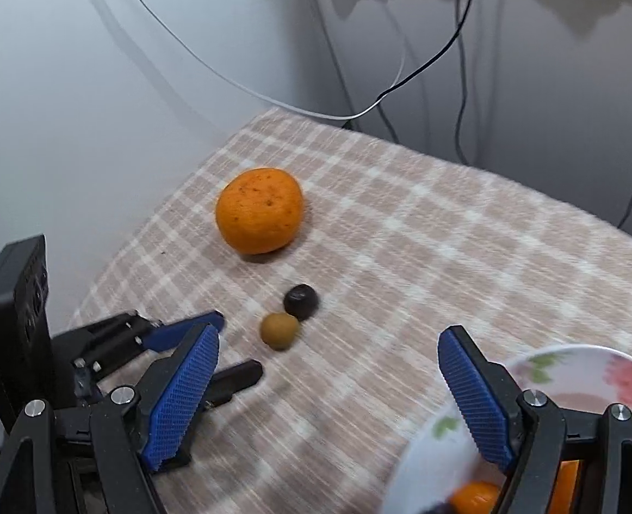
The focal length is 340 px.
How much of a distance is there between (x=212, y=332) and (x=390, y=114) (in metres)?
0.47

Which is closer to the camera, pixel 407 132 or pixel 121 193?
pixel 121 193

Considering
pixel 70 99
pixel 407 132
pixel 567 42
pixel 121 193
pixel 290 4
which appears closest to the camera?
pixel 567 42

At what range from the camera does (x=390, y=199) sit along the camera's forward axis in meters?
0.26

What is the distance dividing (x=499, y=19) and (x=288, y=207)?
293 mm

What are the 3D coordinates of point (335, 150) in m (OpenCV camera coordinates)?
(0.019, -0.106, 0.322)

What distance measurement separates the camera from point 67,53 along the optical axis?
8.61 inches

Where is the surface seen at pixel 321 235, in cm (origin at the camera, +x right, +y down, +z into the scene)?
(0.4, -1.7, 26.9)

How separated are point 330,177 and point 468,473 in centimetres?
26.1

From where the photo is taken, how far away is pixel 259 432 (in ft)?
0.64

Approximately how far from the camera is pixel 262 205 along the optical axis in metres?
0.24

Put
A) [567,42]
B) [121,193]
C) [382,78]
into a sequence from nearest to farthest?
[567,42], [121,193], [382,78]

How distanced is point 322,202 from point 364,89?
296 mm

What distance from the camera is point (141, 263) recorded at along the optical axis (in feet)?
1.07

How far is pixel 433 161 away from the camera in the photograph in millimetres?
270

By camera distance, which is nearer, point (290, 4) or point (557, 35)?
point (557, 35)

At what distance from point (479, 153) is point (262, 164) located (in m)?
0.30

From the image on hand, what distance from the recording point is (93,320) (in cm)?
30.6

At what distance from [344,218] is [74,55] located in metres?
0.32

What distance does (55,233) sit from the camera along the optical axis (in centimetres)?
29.3

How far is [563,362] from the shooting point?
0.13 m

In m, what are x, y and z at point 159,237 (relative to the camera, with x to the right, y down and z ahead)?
(-0.174, -0.020, 0.343)

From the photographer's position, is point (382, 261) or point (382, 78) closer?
point (382, 261)
